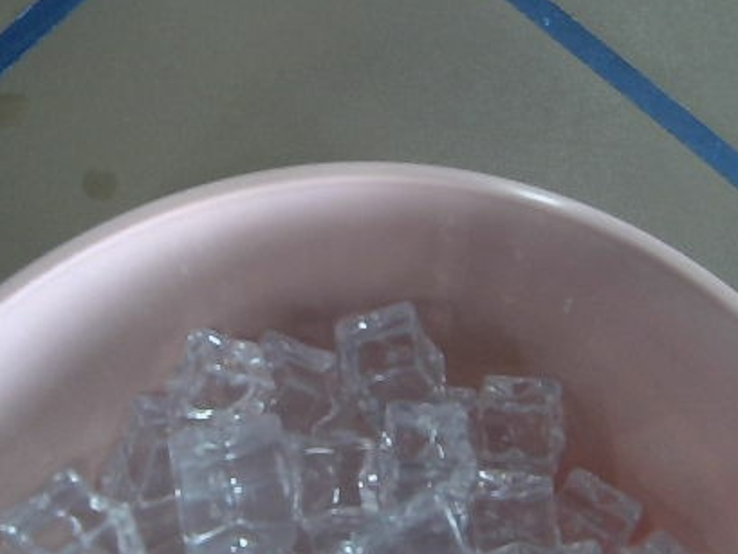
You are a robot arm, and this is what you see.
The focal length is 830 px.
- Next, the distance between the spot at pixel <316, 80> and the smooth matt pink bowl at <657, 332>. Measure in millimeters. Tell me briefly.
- Best guess: 130 mm.
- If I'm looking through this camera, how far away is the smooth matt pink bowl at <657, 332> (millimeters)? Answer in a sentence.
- That's 174 mm.
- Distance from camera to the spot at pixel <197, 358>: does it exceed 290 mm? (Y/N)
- N
